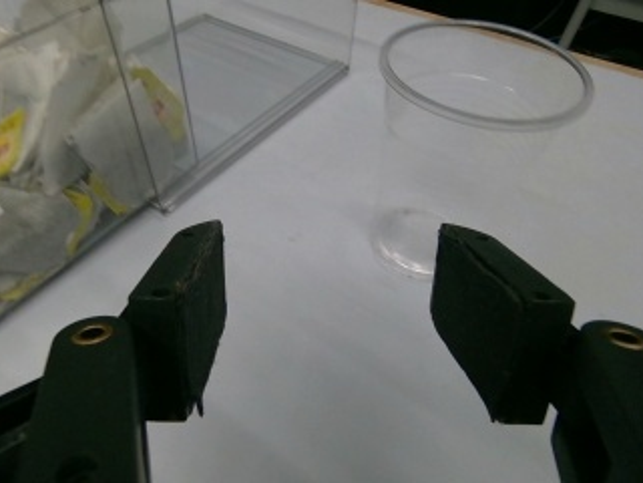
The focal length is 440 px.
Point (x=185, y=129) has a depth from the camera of 21.5 centimetres.
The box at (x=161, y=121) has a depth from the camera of 19.8 centimetres.
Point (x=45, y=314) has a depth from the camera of 18.5 centimetres.
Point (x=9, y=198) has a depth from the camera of 16.4 centimetres.
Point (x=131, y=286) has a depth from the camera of 19.8 centimetres.
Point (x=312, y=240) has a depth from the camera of 22.3 centimetres.
